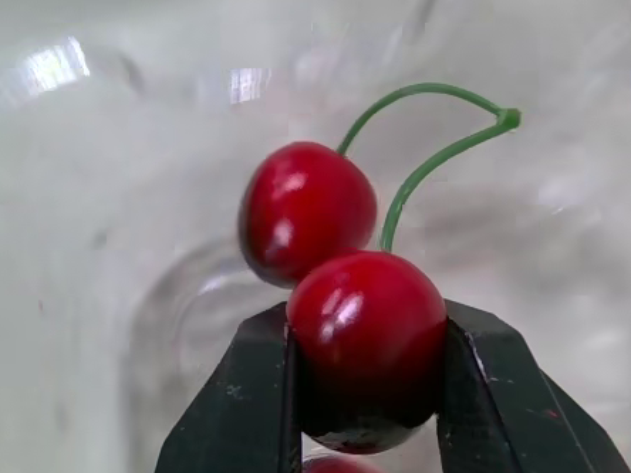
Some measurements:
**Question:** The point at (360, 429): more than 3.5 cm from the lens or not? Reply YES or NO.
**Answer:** YES

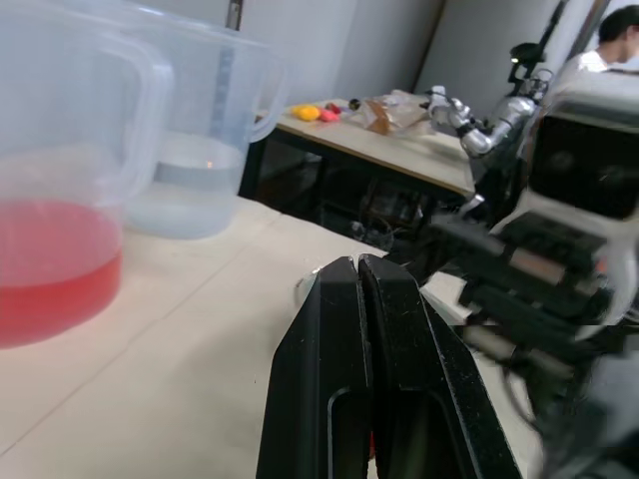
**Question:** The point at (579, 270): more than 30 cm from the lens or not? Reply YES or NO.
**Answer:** NO

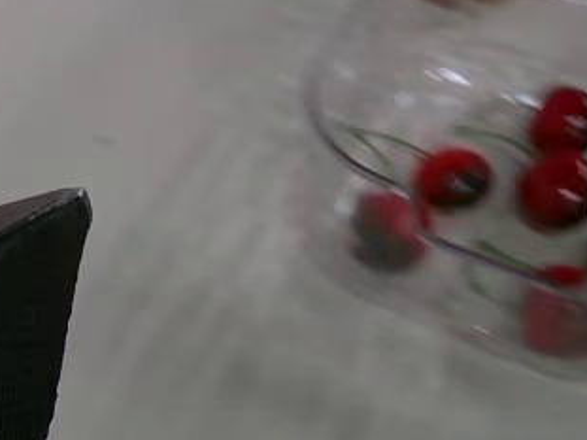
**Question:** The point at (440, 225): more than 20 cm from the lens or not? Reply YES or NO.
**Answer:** YES

